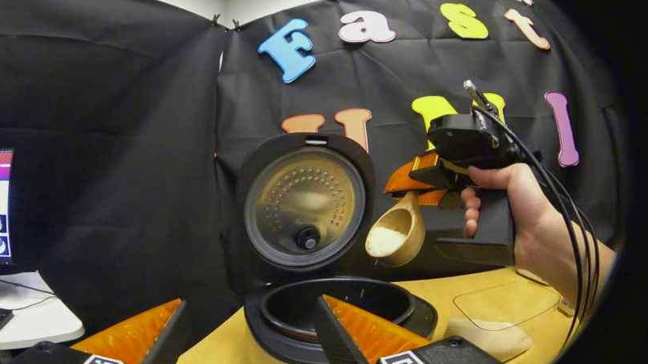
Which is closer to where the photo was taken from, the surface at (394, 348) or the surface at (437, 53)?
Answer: surface at (394, 348)
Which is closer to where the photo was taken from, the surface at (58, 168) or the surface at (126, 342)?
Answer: surface at (126, 342)
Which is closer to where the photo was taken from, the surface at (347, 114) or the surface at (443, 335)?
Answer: surface at (443, 335)
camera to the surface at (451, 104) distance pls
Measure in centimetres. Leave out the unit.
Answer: 69.5
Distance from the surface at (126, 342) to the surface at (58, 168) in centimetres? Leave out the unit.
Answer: 76.6
